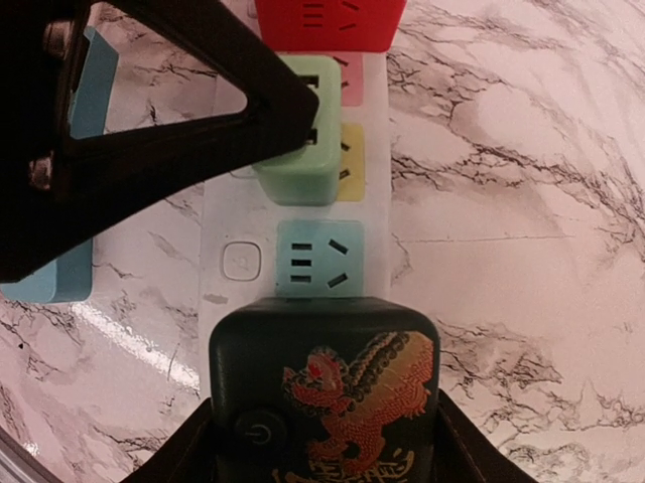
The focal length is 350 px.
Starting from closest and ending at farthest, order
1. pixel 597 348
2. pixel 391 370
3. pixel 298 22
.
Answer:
pixel 391 370
pixel 298 22
pixel 597 348

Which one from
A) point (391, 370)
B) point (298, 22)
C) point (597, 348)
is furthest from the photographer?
point (597, 348)

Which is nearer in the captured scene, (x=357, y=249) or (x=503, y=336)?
(x=357, y=249)

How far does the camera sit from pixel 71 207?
5.0 centimetres

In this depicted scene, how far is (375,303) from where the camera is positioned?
103 millimetres

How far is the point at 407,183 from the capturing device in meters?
0.169

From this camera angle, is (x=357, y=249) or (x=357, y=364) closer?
(x=357, y=364)

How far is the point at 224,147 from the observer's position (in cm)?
7.2

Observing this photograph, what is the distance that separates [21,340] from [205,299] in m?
0.150

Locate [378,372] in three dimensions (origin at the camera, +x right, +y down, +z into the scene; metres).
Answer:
(0.014, 0.030, 0.073)

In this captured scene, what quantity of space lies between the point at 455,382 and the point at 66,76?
19.1 cm

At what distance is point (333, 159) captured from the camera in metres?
0.093

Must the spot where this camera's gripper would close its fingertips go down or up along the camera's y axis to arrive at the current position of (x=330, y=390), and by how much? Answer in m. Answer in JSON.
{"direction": "up", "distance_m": 0.018}

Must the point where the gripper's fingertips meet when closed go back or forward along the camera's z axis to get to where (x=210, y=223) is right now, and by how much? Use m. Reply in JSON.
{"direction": "forward", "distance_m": 0.043}

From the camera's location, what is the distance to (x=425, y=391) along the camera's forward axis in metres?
0.073

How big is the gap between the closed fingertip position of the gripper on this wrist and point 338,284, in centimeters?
5.4

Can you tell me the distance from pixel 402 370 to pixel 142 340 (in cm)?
14.2

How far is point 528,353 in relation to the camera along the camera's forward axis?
0.160 m

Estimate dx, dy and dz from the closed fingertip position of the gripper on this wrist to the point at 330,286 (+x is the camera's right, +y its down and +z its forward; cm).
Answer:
(0.5, -3.3, 4.0)

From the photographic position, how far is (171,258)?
0.165m

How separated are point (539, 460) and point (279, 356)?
0.662 ft

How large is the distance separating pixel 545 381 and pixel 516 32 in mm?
223

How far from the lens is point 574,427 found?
0.510 feet

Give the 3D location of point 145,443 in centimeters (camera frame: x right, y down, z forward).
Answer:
(-9.4, 11.4, 15.6)

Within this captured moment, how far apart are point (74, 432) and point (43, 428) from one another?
0.095ft

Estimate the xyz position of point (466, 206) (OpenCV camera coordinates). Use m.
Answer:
(0.078, -0.017, 0.168)

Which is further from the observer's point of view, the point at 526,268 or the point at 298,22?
the point at 526,268
